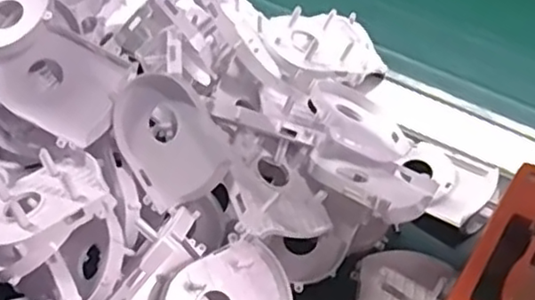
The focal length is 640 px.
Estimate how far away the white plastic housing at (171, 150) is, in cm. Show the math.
Endpoints: (133, 78), (208, 193)
True size ≈ 8.9 cm
Apparent size = √((208 - 133)² + (193 - 78)²) = 137 px
Depth = focal length × true size / apparent size = 640 × 8.9 / 137 = 41.6 cm
